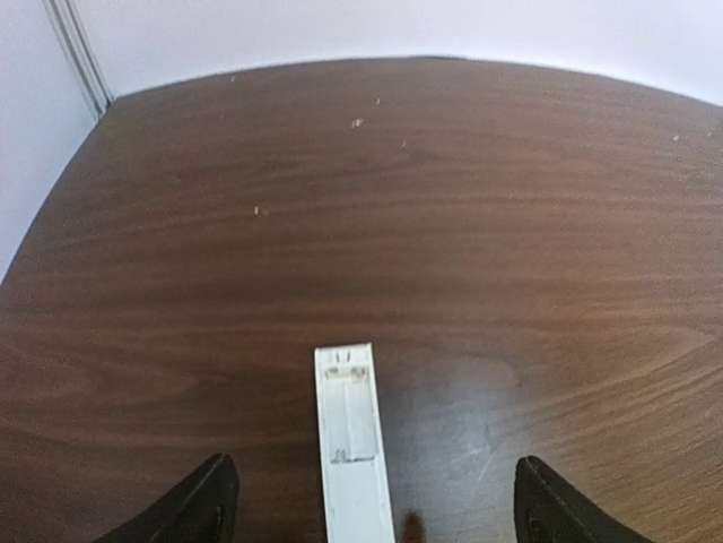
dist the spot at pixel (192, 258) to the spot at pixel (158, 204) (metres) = 0.084
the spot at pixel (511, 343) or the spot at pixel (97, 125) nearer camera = spot at pixel (511, 343)
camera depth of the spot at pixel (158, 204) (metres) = 0.295
